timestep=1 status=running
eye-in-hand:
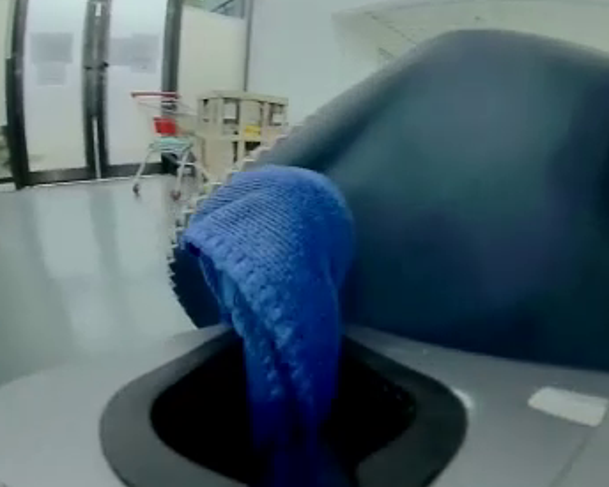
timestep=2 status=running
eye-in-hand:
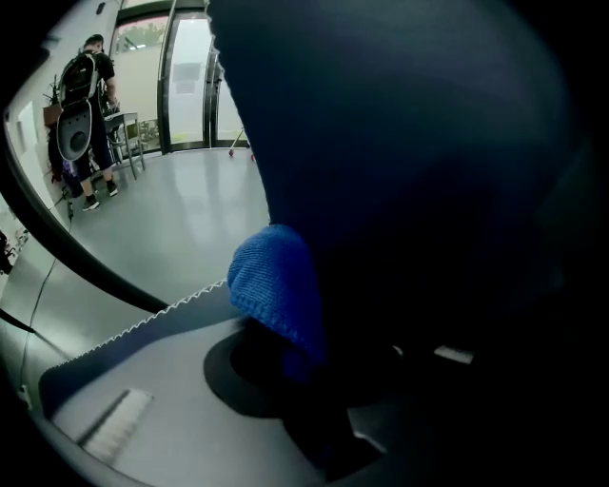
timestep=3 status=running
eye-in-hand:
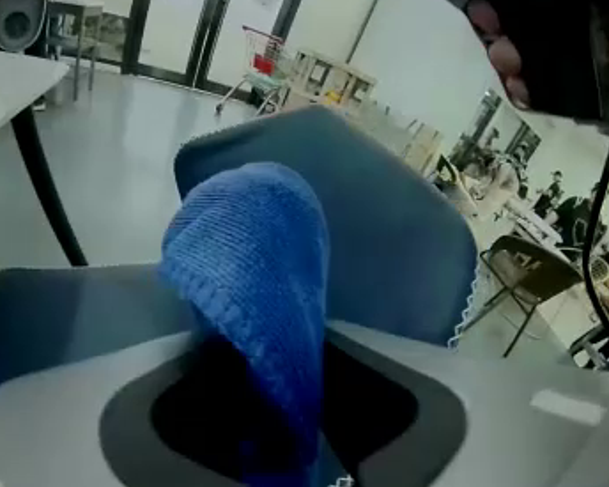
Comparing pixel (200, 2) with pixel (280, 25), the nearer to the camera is pixel (200, 2).
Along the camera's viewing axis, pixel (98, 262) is 3.0 ft out.
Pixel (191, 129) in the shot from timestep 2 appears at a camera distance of 5.6 ft.
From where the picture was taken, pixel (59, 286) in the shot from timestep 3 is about 1.2 ft away.
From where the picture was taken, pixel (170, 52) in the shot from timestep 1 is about 7.3 ft away.
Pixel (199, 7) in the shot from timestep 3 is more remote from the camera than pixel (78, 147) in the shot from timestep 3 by 2.7 ft.
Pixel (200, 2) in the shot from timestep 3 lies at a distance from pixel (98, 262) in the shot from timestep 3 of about 9.5 ft.
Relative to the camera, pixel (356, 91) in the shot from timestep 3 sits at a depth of 6.1 ft.
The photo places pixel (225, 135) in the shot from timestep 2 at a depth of 6.8 ft.
